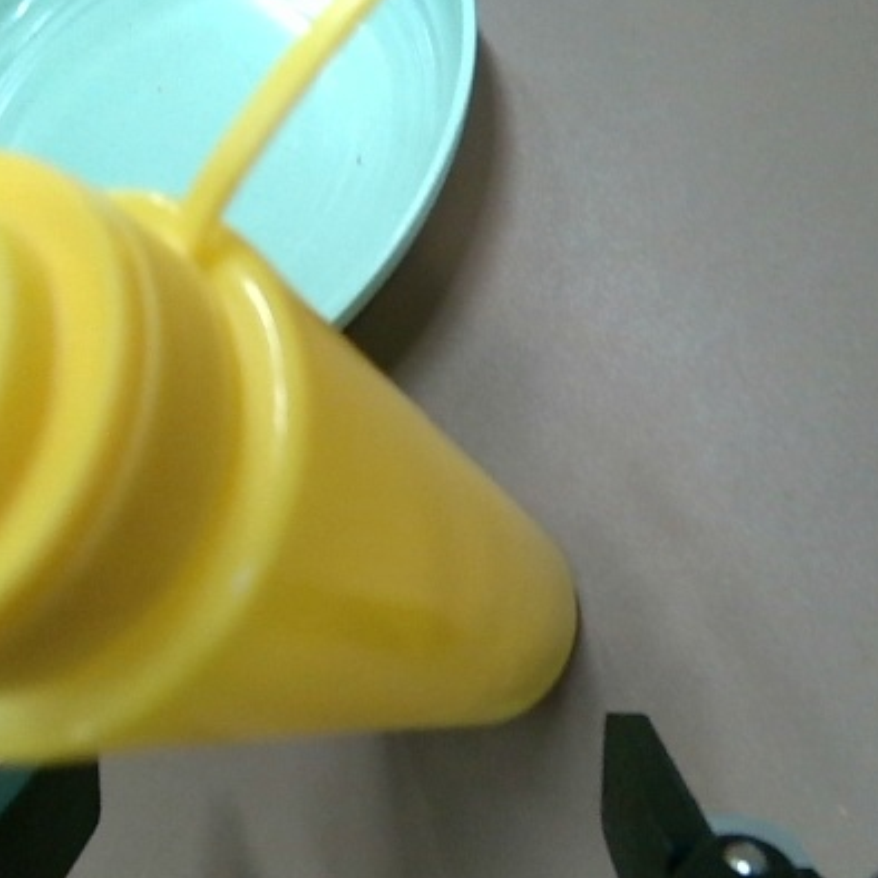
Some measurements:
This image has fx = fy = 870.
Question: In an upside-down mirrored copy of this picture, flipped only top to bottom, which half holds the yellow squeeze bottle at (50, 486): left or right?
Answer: left

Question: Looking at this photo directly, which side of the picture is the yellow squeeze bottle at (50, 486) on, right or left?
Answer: left

